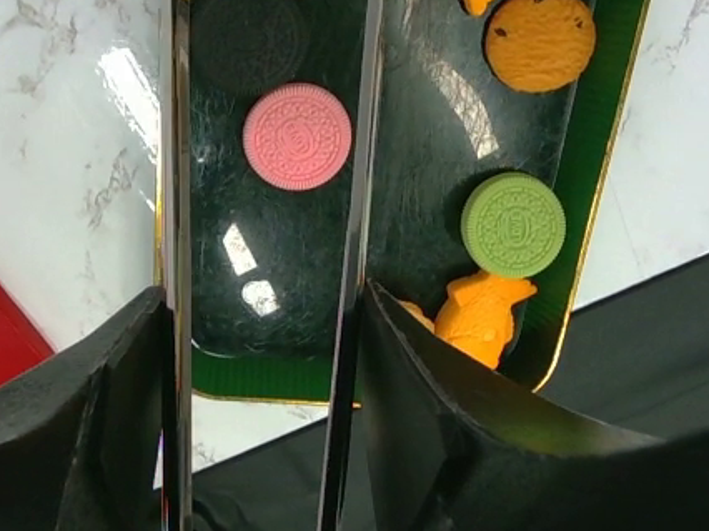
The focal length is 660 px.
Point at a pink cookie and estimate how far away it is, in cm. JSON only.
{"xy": [297, 137], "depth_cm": 26.9}
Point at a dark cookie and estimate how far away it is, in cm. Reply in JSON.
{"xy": [248, 34], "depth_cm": 24.6}
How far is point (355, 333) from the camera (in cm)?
13.7
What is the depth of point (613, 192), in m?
0.29
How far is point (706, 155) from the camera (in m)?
0.29
